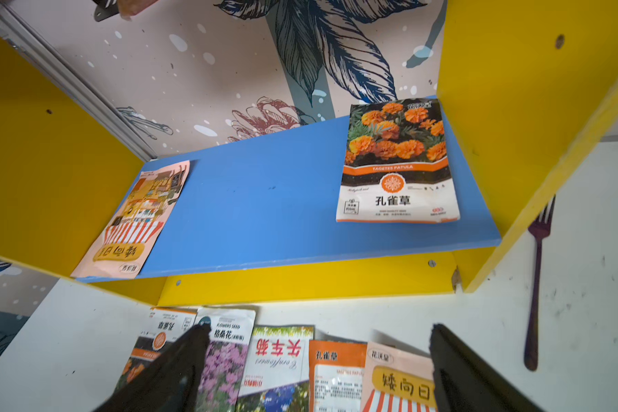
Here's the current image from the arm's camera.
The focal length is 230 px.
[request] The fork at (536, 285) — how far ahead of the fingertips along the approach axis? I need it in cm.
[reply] 15.1 cm.
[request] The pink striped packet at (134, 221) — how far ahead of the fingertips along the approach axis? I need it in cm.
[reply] 21.3 cm.
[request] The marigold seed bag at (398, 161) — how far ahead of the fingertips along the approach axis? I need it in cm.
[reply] 18.7 cm.
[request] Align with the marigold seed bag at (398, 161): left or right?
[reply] Right.
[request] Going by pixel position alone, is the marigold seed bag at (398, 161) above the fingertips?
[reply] Yes.
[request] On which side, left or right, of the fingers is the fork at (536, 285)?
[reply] Right.
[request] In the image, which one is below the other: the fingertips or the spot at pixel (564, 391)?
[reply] The spot at pixel (564, 391).
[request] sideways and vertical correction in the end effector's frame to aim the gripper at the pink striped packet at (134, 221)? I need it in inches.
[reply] Left 10.0 in; down 3.0 in.
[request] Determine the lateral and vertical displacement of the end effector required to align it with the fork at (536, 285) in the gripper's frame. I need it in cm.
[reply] Right 26.7 cm; down 12.1 cm.
